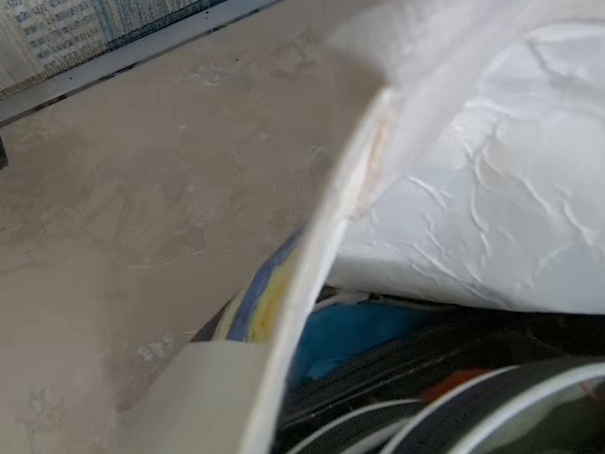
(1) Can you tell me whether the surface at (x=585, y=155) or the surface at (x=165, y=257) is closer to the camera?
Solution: surface at (x=585, y=155)
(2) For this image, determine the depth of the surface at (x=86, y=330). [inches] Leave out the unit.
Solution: 11.7
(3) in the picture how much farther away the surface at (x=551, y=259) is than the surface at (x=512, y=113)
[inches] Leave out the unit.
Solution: 1.2
